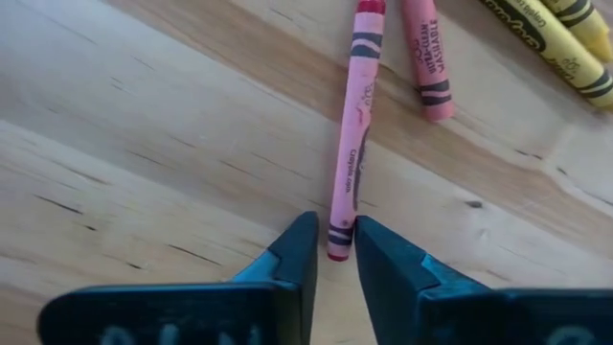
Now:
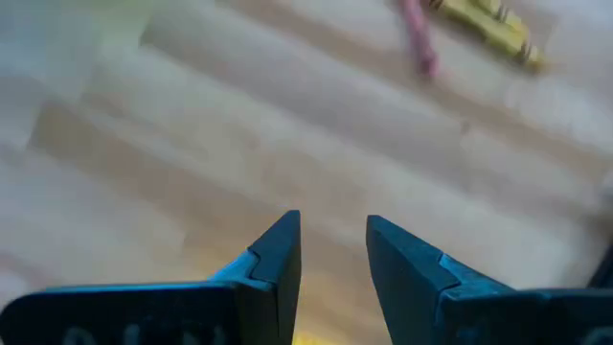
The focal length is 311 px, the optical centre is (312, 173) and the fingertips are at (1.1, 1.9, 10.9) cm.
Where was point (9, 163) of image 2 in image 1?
out of view
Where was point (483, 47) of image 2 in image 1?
[536, 69]
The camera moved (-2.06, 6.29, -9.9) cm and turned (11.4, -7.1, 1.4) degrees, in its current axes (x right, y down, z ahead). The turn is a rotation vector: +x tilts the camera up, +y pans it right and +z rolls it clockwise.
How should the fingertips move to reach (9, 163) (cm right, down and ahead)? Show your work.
Same point in image 1: out of view, so can't triangulate
Depth ≈ 20.3 cm
Right of the camera ≈ -20.1 cm
Down from the camera ≈ -0.6 cm
Offset = (right, down, depth) − fingertips = (-20.1, -0.6, 20.3) − (1.1, 1.9, 10.9) = (-21.2, -2.5, 9.4) cm
Would closing now pinch that exact spot? no
